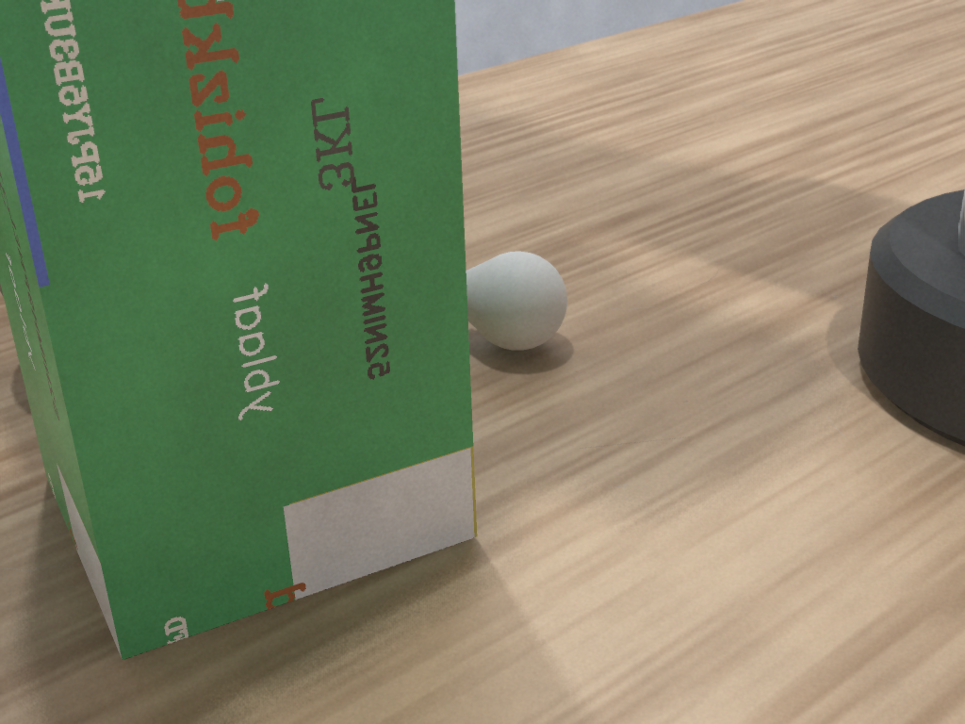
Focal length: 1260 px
Range to point 304,328? In inches, please. A rough figure will do. Number only.
9
What is the depth value of the bulb at 515,300? In inches, please. A rough figure will do. Number only.
13
how far away is point 89,106 from the camera in this shot
In inches, please. A rough figure will do. Number only.
8
Please verify whether the lens is less than 8.7 inches from point 479,460. (yes/no)
No
Please report the distance between the lens and point 137,427. In inches, please. A rough figure will do. Number only.
9
Depth of point 136,610 from the viewer? In inches, please. A rough figure will do. Number only.
9
